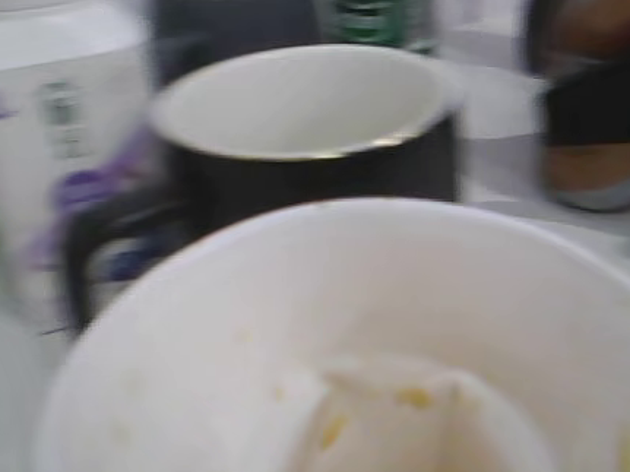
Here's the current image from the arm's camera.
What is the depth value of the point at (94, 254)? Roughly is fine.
I'd say 17 centimetres.
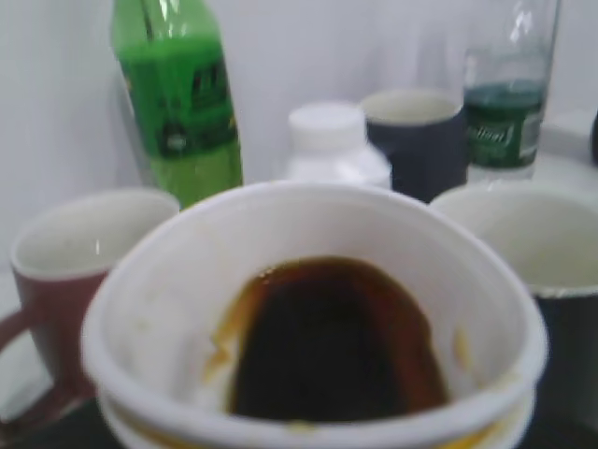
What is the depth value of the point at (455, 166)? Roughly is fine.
I'd say 33 centimetres.
